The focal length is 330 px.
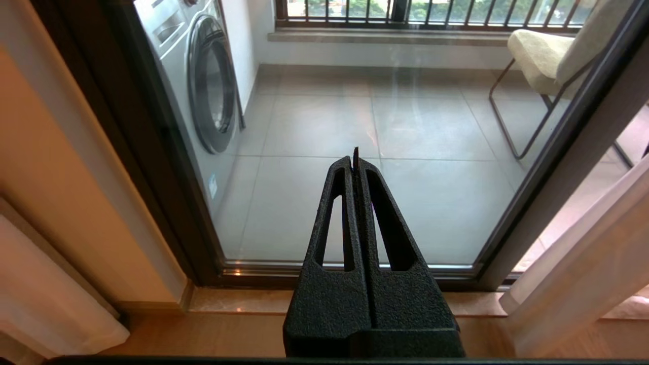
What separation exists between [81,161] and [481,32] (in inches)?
30.92

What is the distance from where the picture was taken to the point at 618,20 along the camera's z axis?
1.793ft

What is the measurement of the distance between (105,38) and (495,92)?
73.6 centimetres

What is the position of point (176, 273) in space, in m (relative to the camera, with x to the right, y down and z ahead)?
(-0.452, 0.258, 1.012)

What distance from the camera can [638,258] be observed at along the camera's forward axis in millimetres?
669

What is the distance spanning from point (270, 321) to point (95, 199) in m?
0.652

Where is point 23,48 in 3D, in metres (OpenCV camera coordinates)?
(-0.438, -0.205, 0.475)

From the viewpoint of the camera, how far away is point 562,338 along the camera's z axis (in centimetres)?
86.9

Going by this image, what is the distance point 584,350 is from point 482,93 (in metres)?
0.908

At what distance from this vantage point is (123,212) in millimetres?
729

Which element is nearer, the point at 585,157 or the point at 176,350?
the point at 585,157

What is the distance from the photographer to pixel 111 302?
39.63 inches

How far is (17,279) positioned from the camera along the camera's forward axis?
2.244 feet

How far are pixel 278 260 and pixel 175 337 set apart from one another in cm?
39.6

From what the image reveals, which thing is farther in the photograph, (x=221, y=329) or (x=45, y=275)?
(x=221, y=329)

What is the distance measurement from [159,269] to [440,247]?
84.0 cm

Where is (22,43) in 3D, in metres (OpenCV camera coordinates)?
(-0.438, -0.212, 0.473)

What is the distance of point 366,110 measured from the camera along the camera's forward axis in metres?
0.775

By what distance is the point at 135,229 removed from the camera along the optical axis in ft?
2.547

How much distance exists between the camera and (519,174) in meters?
0.829
